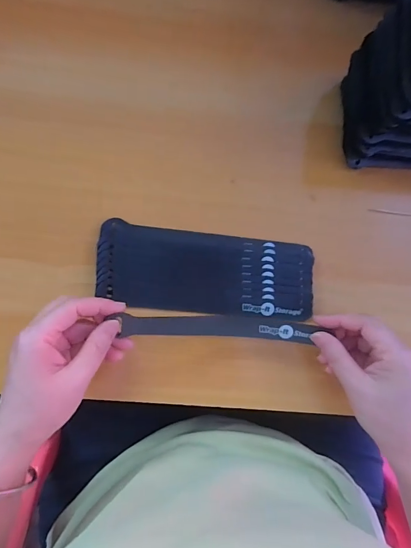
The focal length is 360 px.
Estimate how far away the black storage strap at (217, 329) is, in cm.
32.6
